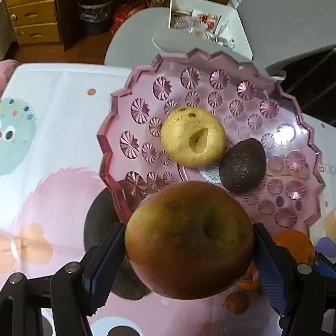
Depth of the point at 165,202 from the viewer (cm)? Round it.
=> Around 9 centimeters.
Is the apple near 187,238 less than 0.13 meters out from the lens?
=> Yes
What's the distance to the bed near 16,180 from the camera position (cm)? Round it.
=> That's 22 centimeters.
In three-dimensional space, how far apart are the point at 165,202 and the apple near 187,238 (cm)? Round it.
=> Just about 2 centimeters.
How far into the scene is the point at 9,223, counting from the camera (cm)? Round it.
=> Close to 20 centimeters.
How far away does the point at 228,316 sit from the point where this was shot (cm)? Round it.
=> It's roughly 22 centimeters from the lens.
